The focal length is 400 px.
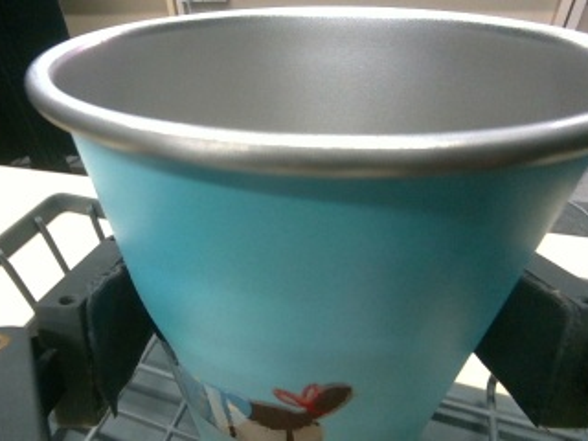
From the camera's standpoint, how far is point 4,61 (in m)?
1.019

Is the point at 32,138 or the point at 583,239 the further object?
the point at 32,138

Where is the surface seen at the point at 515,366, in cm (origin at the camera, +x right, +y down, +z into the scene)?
(4.1, 2.8, 7.8)

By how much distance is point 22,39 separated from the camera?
1.017m

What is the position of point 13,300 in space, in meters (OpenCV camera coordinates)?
(-0.190, 0.054, 0.256)

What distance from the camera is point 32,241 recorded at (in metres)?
0.303

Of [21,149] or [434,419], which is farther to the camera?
[21,149]

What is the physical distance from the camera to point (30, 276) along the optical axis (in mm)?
273

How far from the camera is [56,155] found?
129.6cm

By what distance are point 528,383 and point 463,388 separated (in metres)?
0.097

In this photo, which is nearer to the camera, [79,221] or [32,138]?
[79,221]

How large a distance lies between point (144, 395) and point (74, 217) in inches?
8.37

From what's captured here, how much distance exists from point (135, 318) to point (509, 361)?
0.074 m

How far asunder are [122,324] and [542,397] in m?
0.077

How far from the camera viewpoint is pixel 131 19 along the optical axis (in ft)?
4.879

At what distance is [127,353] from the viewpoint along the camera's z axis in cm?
7.6

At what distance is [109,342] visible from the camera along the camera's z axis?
69mm
